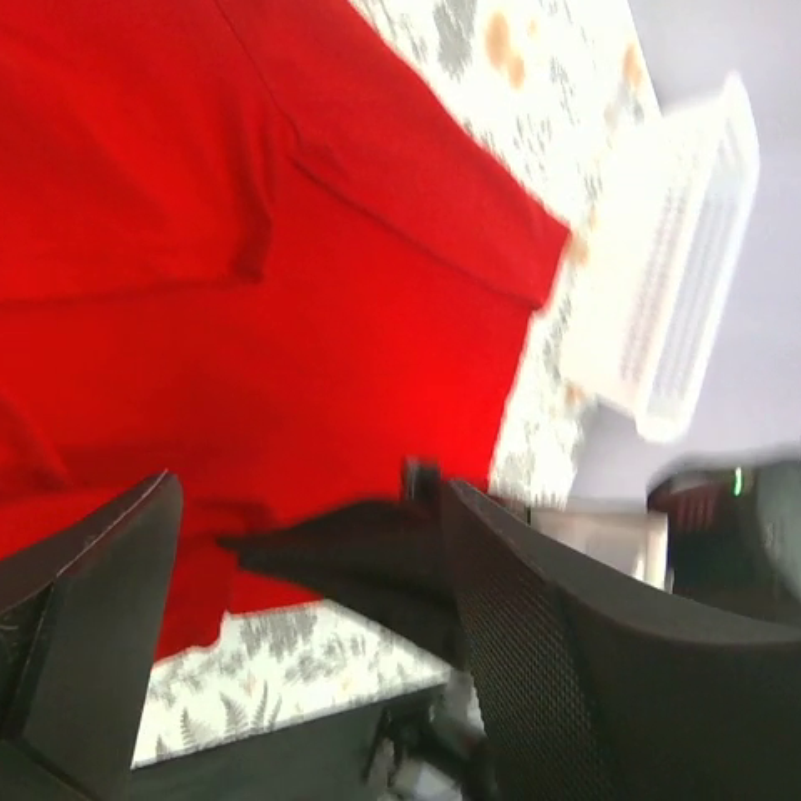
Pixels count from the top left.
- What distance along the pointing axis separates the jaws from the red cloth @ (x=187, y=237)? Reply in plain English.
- Measured along the approach axis, the fingertips are short of the red cloth @ (x=187, y=237) by 6.6 in.
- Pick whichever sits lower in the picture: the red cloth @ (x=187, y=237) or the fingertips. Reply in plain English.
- The fingertips are lower in the picture.
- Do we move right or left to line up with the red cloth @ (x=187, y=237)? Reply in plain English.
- To line up with the red cloth @ (x=187, y=237), the gripper must shift left.
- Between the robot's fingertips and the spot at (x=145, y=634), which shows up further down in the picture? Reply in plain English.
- In the picture, the spot at (x=145, y=634) appears further down.
